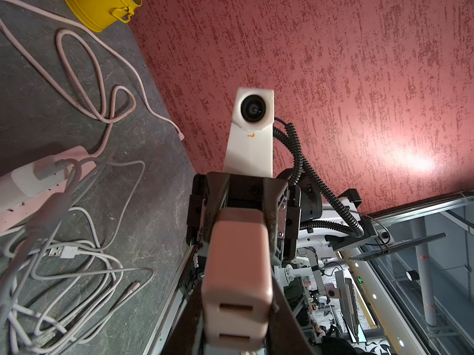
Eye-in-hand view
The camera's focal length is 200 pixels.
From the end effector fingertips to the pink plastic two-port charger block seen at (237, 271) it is 29 millimeters.
